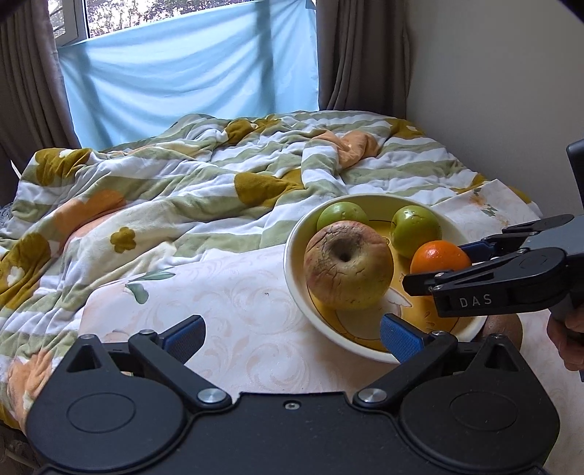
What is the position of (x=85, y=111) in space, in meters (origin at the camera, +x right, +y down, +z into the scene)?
(-1.030, -0.717, 0.911)

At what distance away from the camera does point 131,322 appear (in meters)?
0.222

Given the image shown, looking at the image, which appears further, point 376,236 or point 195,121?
point 195,121

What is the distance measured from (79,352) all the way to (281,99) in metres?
1.426

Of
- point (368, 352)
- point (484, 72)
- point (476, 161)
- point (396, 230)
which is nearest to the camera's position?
point (368, 352)

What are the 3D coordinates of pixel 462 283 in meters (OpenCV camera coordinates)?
(0.100, 0.016, 0.138)

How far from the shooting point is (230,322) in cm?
22.5

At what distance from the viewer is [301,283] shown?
21.9 centimetres

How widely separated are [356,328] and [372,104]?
1324mm

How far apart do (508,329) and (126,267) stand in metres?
0.630

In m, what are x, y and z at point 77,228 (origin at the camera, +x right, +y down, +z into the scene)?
(-0.580, -0.075, 0.563)

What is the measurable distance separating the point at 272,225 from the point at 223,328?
324 millimetres

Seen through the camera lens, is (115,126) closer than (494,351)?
No

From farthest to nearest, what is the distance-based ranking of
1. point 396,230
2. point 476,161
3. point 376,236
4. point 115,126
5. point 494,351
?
point 115,126 > point 476,161 > point 396,230 > point 376,236 > point 494,351

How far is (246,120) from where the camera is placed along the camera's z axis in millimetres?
1011

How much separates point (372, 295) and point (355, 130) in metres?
0.836

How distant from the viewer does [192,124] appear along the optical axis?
3.051 ft

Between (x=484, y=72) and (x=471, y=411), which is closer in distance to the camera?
(x=471, y=411)

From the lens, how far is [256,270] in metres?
0.264

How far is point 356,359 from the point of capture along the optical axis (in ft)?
0.647

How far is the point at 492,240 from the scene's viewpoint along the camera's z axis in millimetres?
183

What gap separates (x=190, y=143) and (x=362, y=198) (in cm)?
75.7

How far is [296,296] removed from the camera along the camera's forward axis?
0.660ft
